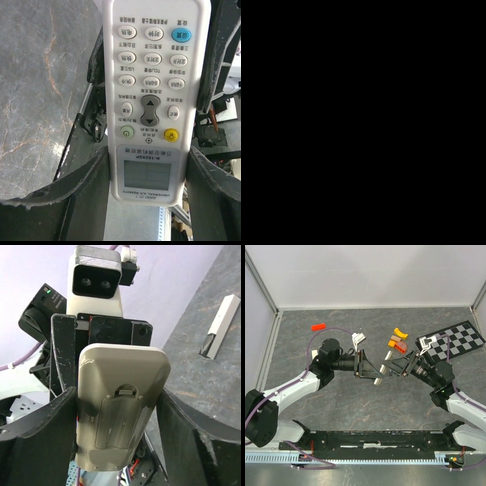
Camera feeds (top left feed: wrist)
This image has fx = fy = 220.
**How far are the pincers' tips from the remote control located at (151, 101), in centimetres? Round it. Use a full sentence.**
The remote control located at (151, 101) is located 5 centimetres from the end effector's fingertips.

